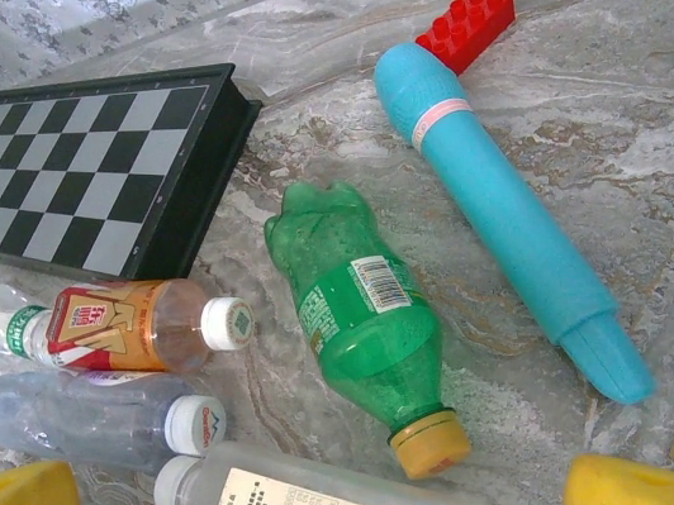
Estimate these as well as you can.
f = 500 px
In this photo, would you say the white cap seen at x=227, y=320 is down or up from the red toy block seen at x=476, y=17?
Down
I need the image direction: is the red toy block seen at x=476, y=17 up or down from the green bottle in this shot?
Up
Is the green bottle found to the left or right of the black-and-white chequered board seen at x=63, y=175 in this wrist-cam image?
Right
